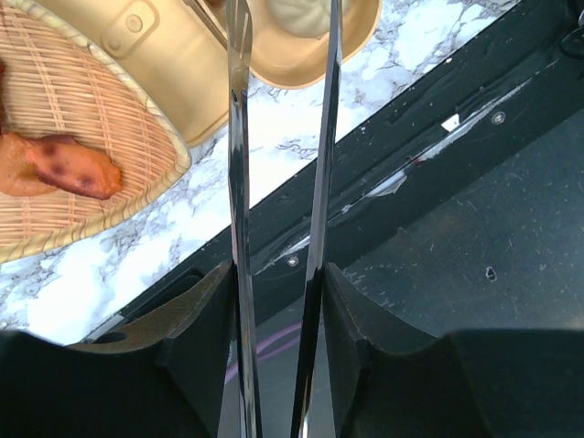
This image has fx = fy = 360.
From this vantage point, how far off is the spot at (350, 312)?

9.1 centimetres

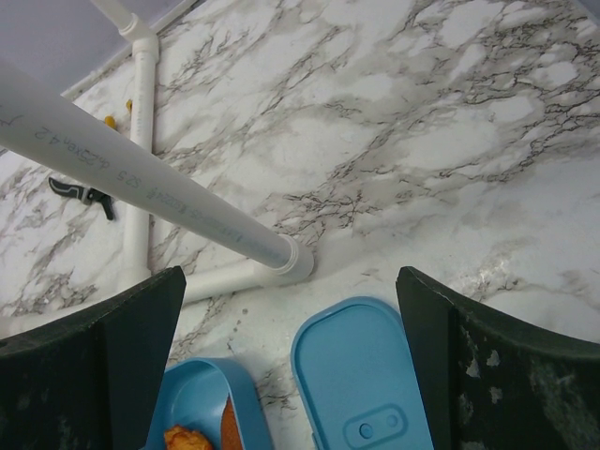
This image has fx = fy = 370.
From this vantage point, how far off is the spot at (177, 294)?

14.4 centimetres

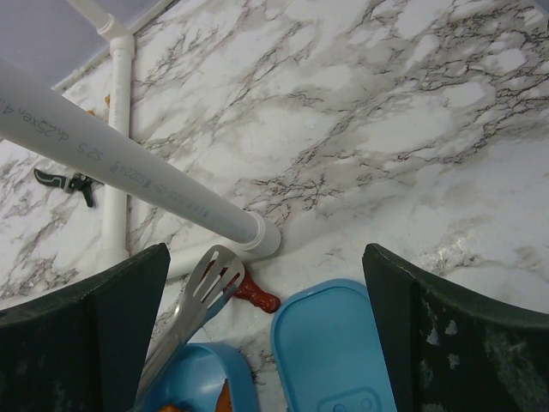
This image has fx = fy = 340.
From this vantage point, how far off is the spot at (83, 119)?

13.7 centimetres

